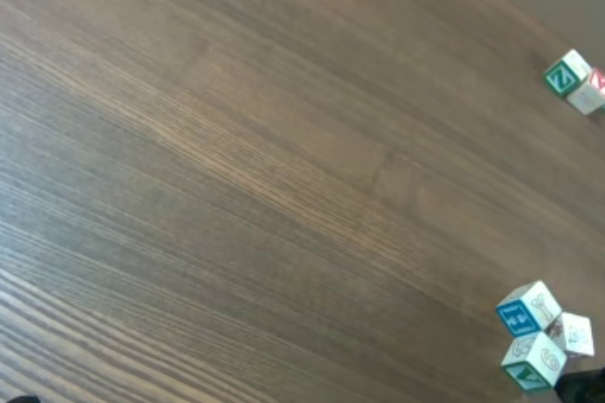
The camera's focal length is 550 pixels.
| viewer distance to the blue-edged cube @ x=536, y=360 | 0.39 meters |
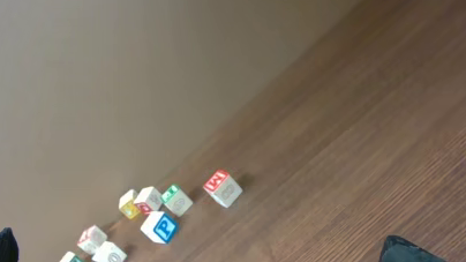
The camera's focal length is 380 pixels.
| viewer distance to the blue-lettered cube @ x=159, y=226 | 0.48 meters |
